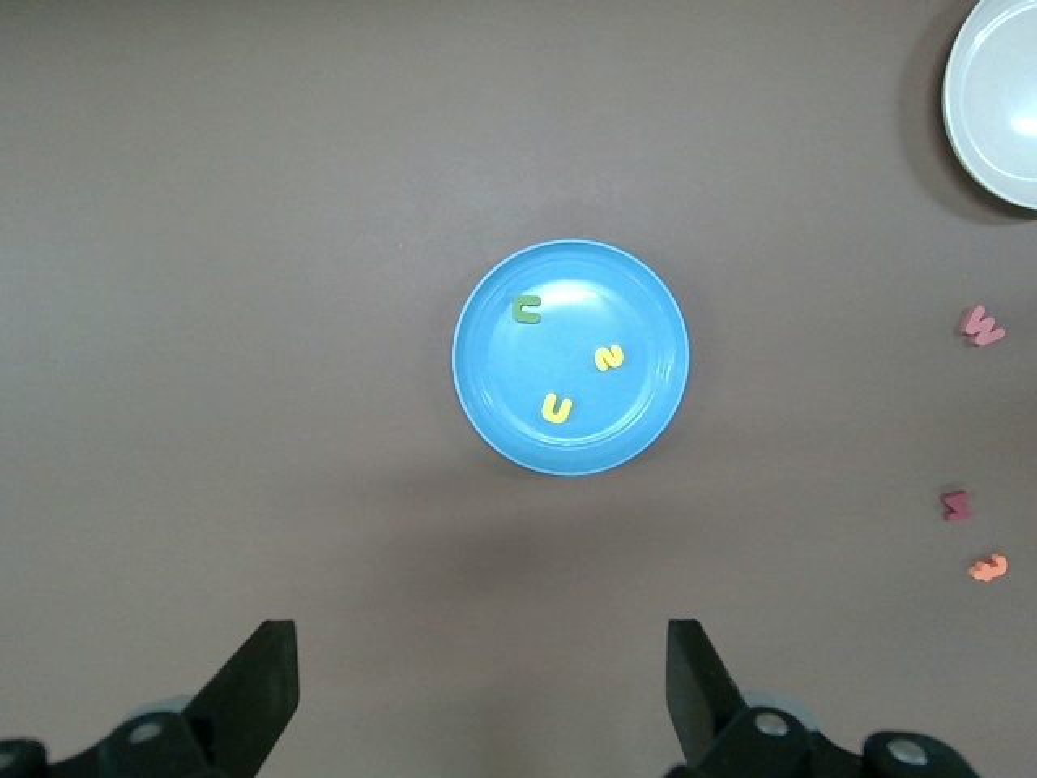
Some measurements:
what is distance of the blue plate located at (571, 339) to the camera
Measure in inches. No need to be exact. 21 in
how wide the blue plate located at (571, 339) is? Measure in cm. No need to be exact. 20 cm
